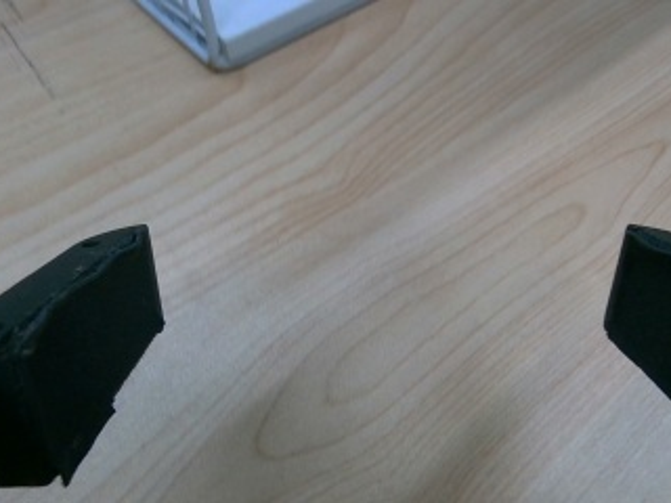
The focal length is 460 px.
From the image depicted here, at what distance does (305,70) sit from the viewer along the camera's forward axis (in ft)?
0.608

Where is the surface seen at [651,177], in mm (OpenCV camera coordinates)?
(110, -26, 154)

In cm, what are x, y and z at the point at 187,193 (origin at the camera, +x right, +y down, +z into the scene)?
(-4.9, -1.9, 15.4)

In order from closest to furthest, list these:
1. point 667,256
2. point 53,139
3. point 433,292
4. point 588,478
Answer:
point 667,256
point 588,478
point 433,292
point 53,139

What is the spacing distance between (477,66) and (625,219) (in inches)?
3.37

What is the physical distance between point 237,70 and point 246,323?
110 mm

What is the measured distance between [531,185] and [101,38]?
187mm

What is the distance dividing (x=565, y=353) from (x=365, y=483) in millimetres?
64

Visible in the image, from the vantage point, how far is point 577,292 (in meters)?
0.133

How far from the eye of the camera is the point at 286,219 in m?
0.148

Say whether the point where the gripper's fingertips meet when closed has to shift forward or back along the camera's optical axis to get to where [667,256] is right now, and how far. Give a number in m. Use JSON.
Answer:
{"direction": "back", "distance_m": 0.038}

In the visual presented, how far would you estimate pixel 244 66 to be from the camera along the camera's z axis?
187 mm

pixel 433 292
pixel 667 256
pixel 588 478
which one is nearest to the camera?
pixel 667 256

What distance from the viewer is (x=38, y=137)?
6.65 inches

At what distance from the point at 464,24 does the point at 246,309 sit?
159mm

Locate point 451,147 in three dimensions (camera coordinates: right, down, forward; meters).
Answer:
(0.042, -0.037, 0.163)

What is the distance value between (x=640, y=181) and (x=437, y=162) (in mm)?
70

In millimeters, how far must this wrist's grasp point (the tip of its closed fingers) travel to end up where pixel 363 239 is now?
33

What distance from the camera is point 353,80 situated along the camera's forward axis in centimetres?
18.2

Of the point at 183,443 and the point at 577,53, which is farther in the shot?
the point at 577,53

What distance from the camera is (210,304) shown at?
13.3cm

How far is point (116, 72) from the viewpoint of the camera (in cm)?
18.7

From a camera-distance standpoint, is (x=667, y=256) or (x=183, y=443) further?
(x=183, y=443)

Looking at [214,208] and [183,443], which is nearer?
[183,443]

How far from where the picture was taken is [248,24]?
0.584ft

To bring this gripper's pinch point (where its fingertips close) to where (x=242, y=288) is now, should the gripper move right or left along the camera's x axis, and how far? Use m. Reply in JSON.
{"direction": "left", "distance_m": 0.041}

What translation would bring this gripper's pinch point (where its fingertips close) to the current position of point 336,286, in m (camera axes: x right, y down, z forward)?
(-0.013, 0.008, 0.024)
